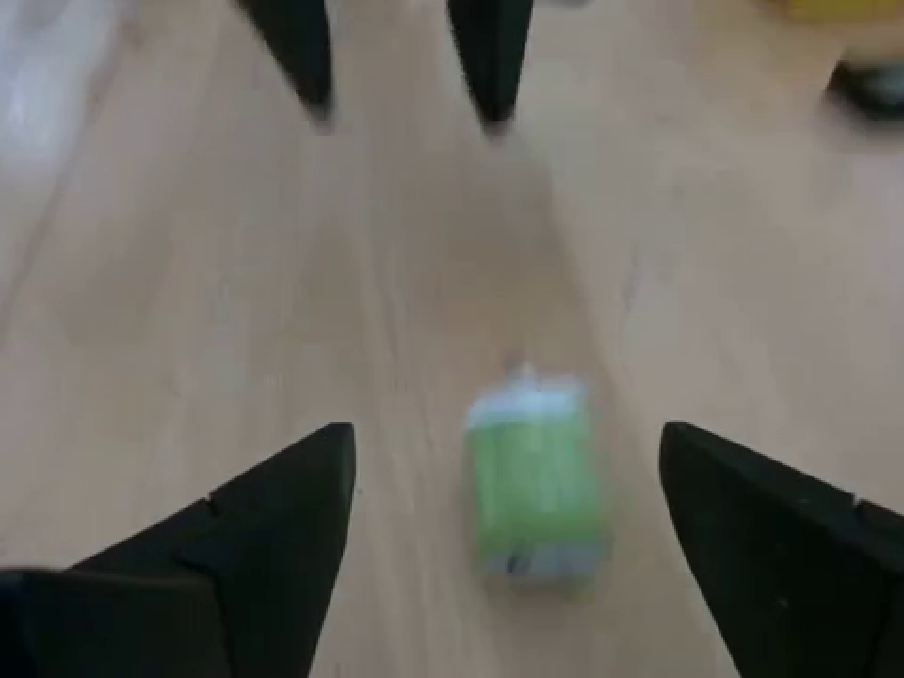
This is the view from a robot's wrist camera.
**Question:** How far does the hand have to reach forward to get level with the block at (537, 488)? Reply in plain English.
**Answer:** The approach depth from the fingertips to the block at (537, 488) is about 1.5cm.

